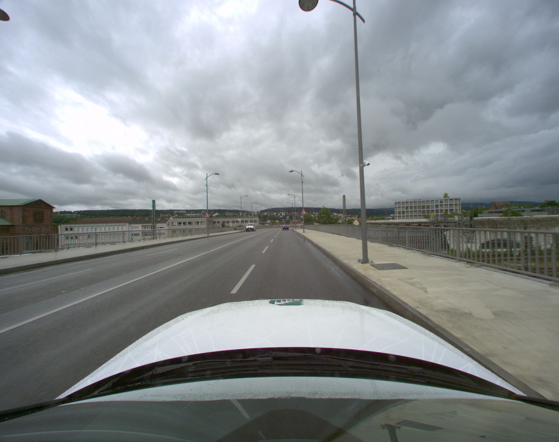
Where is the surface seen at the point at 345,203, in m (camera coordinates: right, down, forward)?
(13.61, -3.54, 45.90)

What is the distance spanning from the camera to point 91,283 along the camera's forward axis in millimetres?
5335

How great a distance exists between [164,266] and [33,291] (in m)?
2.93

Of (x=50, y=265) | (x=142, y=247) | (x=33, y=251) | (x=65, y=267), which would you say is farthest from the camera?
(x=142, y=247)

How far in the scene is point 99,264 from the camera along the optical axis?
845 cm

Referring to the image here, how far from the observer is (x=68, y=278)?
19.8 feet

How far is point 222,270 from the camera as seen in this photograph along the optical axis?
6556 mm

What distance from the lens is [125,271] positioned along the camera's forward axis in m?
6.76

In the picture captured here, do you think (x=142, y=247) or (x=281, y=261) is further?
(x=142, y=247)

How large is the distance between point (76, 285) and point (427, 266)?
30.0 feet

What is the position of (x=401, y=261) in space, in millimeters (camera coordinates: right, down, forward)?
(3691, 1275, 6564)

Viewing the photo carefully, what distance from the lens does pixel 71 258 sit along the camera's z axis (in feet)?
32.6

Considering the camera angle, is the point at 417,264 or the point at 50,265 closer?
the point at 417,264

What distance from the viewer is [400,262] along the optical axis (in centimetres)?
629

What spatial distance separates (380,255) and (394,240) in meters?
2.42

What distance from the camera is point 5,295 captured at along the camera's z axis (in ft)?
15.6

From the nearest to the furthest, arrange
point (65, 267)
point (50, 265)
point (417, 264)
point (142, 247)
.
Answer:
point (417, 264) < point (65, 267) < point (50, 265) < point (142, 247)

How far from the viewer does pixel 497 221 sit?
51073 mm

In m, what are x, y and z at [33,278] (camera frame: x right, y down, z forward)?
(-7.62, 1.75, 6.37)

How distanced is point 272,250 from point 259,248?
144 cm

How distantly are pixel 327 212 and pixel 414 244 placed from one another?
45535 millimetres

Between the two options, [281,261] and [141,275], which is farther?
[281,261]

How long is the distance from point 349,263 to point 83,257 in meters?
12.7
